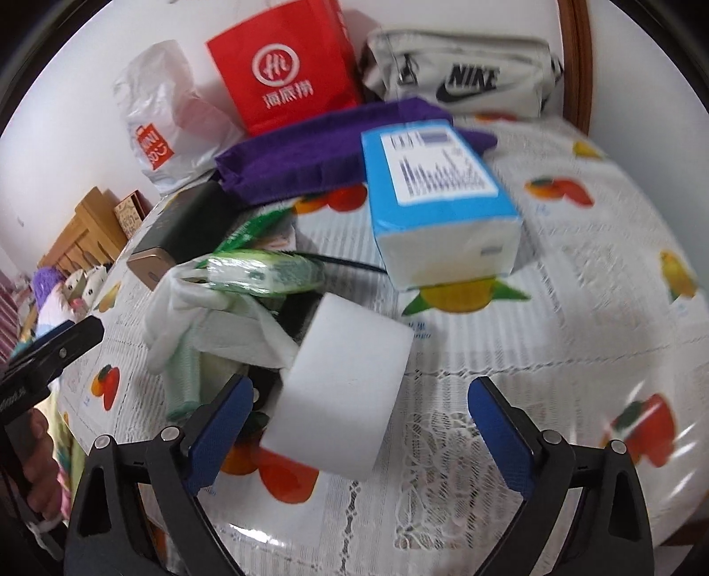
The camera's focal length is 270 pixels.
Prompt: Find the true width of the small green tissue packet located at (266, 270). Use a full sentence.
Response: The small green tissue packet located at (266, 270) is approximately 1.0 inches in width.

Prompt: I need to know which of the blue tissue pack located at (437, 195) and the white sponge located at (341, 390) is farther from the camera. Use a full sentence.
Response: Out of the blue tissue pack located at (437, 195) and the white sponge located at (341, 390), the one further from the camera is the blue tissue pack.

Prompt: Estimate the camera's range to the small green tissue packet located at (266, 270). Use a full sentence.
Response: The camera depth at the small green tissue packet located at (266, 270) is 5.5 inches.

Prompt: How far from the white sponge located at (341, 390) is the blue tissue pack located at (437, 195)? Use a full sentence.
Response: The distance from the blue tissue pack located at (437, 195) to the white sponge located at (341, 390) is 4.7 inches.

